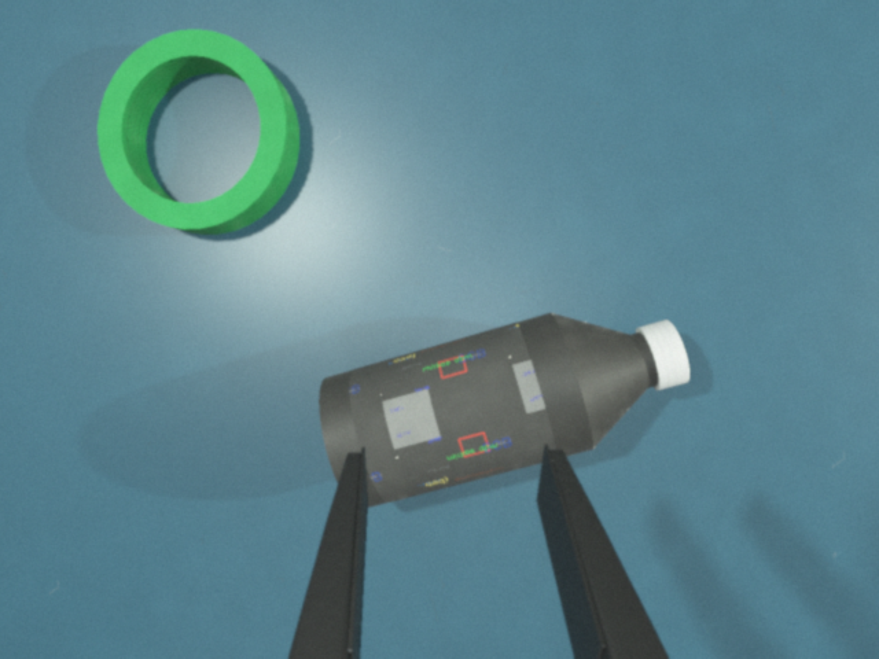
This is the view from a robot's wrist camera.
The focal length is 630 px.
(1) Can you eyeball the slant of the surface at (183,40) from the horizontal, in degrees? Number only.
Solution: 0
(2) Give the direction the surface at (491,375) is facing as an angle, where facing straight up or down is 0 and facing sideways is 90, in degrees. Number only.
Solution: 27
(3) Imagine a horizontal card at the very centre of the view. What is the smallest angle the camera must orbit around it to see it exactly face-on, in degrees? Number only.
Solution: 5
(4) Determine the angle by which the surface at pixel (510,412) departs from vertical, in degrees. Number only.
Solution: 86
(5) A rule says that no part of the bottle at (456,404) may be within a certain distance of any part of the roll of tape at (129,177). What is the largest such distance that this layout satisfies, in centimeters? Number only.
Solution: 9.6
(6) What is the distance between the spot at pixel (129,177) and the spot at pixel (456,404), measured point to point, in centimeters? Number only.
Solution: 21.0
